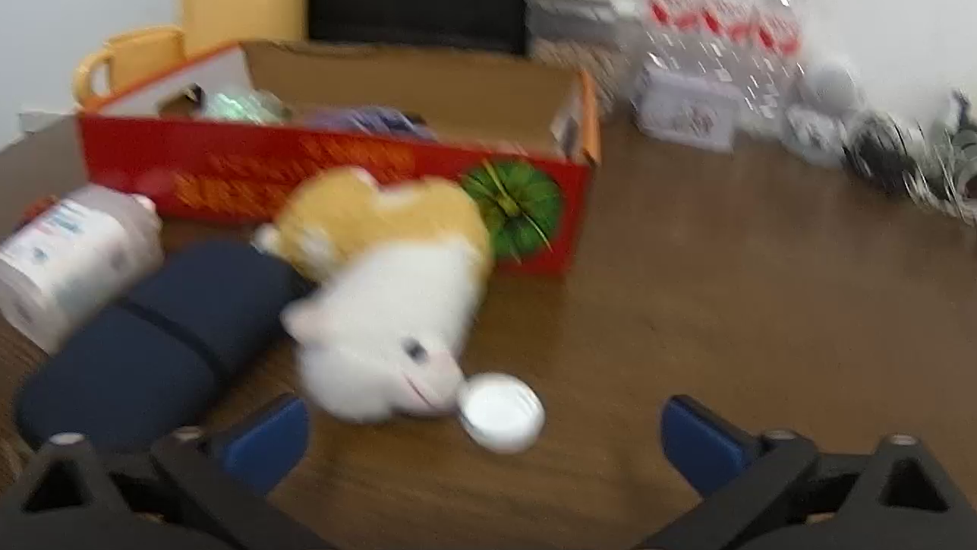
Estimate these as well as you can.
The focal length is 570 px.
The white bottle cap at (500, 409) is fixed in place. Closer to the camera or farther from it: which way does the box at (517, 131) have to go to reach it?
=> closer
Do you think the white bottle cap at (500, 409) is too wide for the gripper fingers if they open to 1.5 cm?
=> yep
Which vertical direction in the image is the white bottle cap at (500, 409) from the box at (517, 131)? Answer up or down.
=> down
